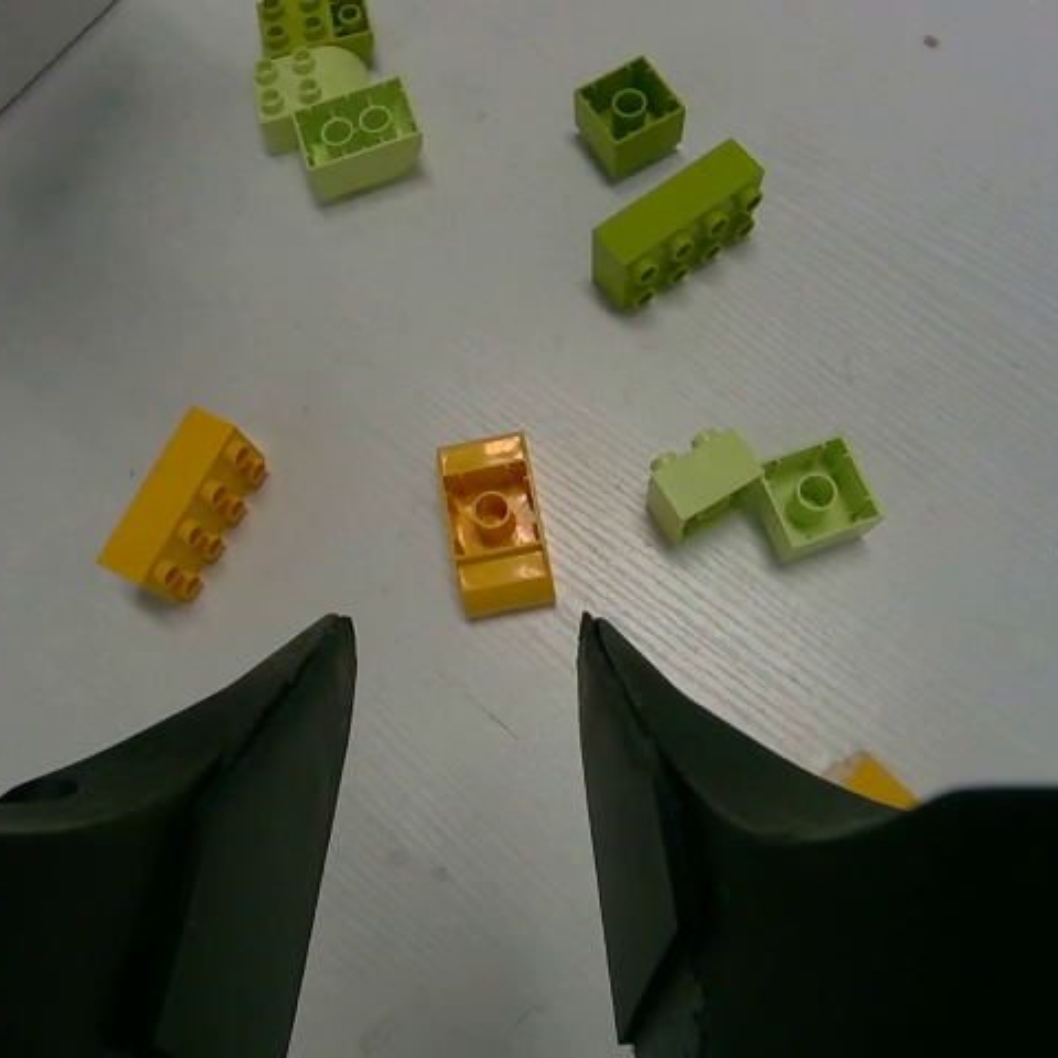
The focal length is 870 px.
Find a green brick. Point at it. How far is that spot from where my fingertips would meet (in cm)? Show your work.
Where the fingertips would meet: at (464, 638), depth ~ 14.9 cm
Green brick: at (693, 214), depth ~ 30.6 cm
Forward = object depth - fingertip depth = 30.6 - 14.9 = 15.7 cm
Right of the fingertips ~ 7.5 cm
Down from the fingertips ~ -13.3 cm
Straight-line distance = sqrt(forward**2 + right**2 + down**2) = sqrt(15.7**2 + 7.5**2 + (-13.3)**2) = 21.9 cm
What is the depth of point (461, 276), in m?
0.344
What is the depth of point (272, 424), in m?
0.335
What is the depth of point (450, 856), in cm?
28.4
